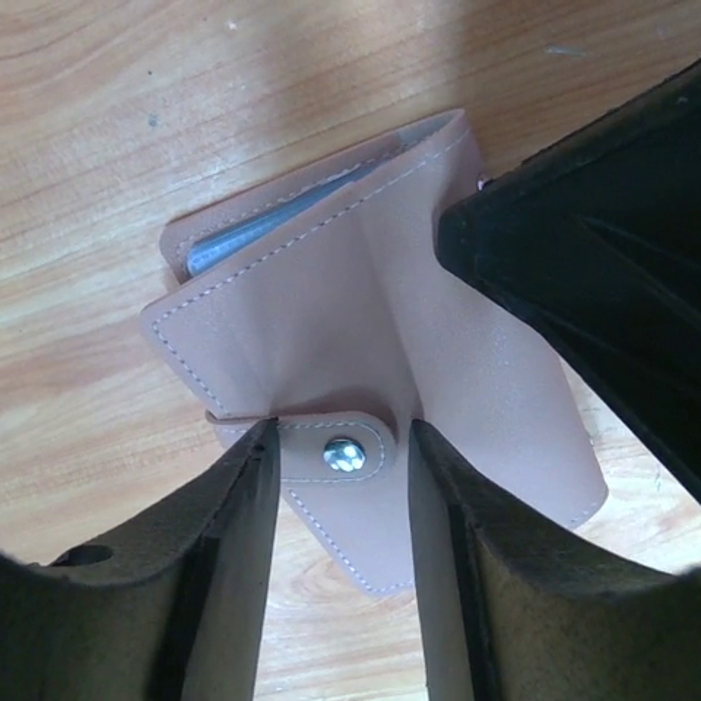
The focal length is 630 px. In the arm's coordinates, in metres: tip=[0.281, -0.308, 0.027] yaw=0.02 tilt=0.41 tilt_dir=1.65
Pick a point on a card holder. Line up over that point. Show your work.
Card holder: pixel (317, 329)
Going straight down, the gripper lands at: (343, 430)
Error right in the picture ≈ -0.005 m
Error up in the picture ≈ 0.025 m
Picture right, in the arm's axes = (cos(yaw), sin(yaw)) = (cos(0.02), sin(0.02)) = (1.000, 0.020)
Picture up, in the arm's axes = (-sin(yaw), cos(yaw)) = (-0.020, 1.000)
Move = error right · picture right + error up · picture up = -0.005 · (1.000, 0.020) + 0.025 · (-0.020, 1.000) = (-0.005, 0.025) m
Target = tip + move = (0.281, -0.308) + (-0.005, 0.025) = (0.276, -0.283) m
Distance to move = √((-0.005)² + 0.025²) = 0.025 m
Lined up to begin with (within 0.02 m)? 0.025 ≥ 0.02, so no
